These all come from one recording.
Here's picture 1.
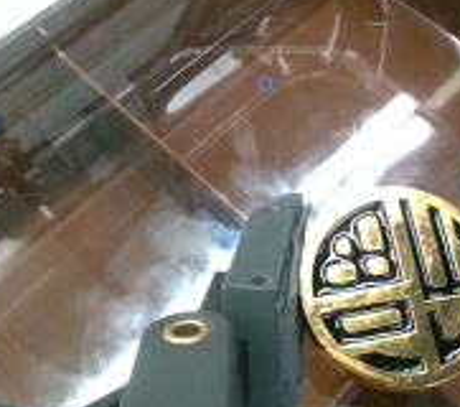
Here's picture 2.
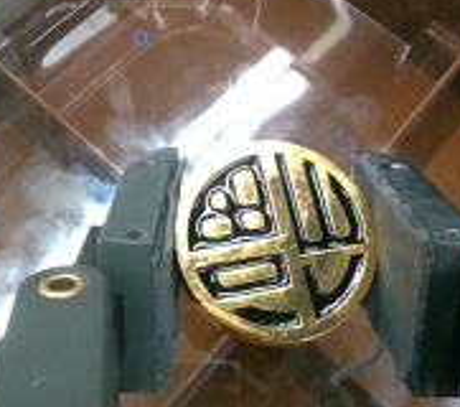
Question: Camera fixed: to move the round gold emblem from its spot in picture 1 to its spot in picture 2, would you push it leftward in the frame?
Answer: yes

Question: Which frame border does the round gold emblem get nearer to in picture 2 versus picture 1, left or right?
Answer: left

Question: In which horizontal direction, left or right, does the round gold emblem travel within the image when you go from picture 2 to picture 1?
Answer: right

